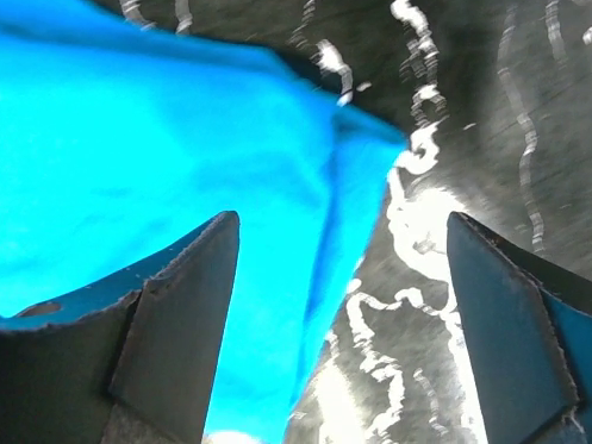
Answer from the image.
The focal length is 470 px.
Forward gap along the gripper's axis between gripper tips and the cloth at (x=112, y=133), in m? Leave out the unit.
0.062

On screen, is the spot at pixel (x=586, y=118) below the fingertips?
no

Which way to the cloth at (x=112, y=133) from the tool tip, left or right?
left

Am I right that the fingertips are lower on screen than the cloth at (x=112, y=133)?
yes

